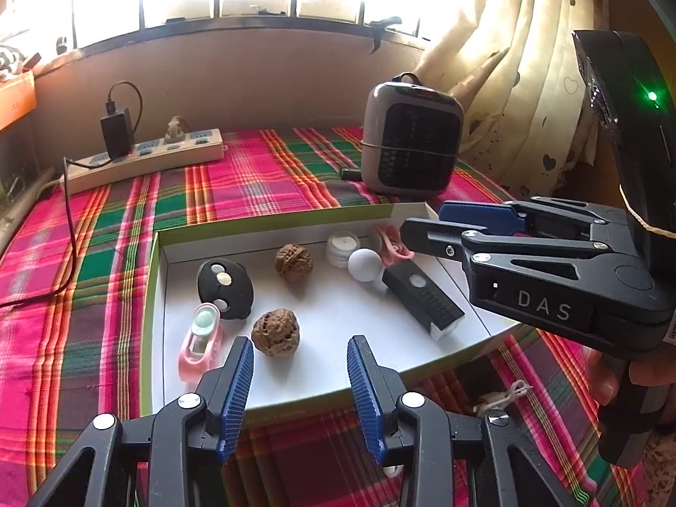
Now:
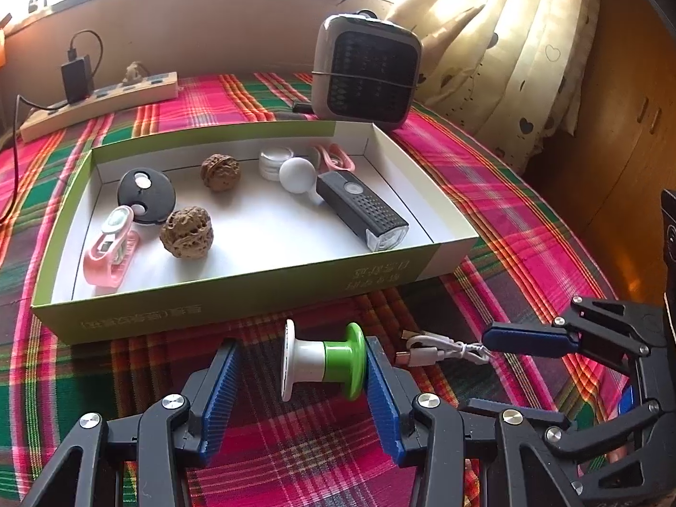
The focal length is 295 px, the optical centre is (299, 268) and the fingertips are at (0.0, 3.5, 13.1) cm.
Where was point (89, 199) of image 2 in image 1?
[161, 283]
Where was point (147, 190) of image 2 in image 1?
[229, 286]
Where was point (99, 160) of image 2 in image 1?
[165, 242]
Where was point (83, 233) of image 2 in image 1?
[161, 321]
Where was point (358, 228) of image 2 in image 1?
[422, 318]
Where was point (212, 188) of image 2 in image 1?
[288, 279]
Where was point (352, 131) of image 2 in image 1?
[407, 211]
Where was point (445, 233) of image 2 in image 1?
[498, 321]
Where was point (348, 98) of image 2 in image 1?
[398, 170]
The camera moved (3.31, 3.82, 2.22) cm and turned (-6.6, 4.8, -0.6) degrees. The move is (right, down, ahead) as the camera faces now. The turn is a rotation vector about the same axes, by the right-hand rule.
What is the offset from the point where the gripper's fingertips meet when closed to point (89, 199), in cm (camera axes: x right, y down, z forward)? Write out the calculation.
Same point in image 1: (161, 283)
Lens distortion: too large to triangulate
Estimated depth ≈ 16.7 cm
Right of the camera ≈ -15.0 cm
Down from the camera ≈ -5.0 cm
Offset = (right, down, depth) − fingertips = (-15.0, -5.0, 16.7) − (0.0, 3.5, 13.1) = (-15.0, -8.5, 3.6) cm
Would closing now pinch that exact spot? no
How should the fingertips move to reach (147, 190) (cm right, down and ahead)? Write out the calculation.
Same point in image 1: (229, 286)
Lens distortion: too large to triangulate
Estimated depth ≈ 16.8 cm
Right of the camera ≈ -9.8 cm
Down from the camera ≈ -5.1 cm
Offset = (right, down, depth) − fingertips = (-9.8, -5.1, 16.8) − (0.0, 3.5, 13.1) = (-9.8, -8.6, 3.7) cm
Would closing now pinch that exact spot? no
